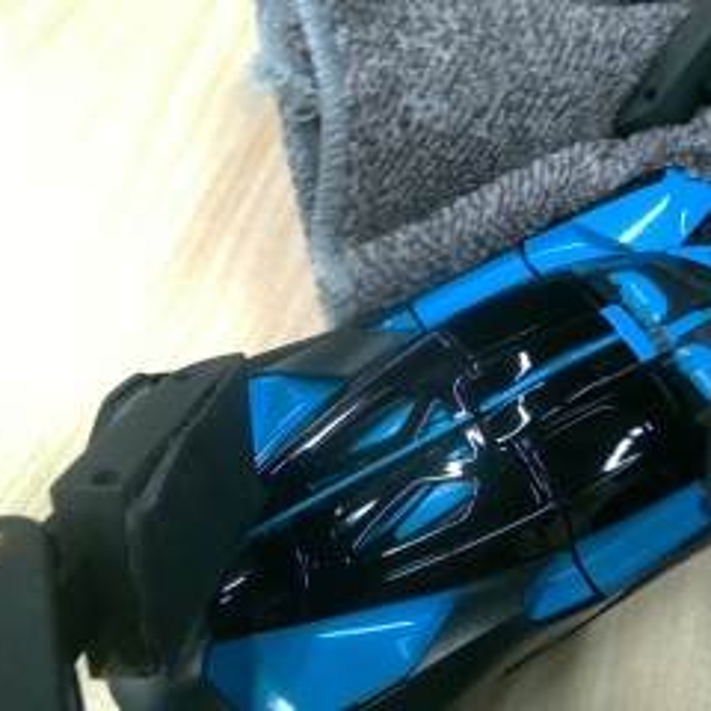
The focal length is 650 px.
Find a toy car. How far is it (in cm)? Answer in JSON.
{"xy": [481, 425], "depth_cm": 9.0}
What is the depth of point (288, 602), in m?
0.083
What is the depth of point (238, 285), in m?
0.158
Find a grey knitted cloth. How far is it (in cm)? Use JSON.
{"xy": [451, 96], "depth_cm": 12.5}
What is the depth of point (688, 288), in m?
0.108
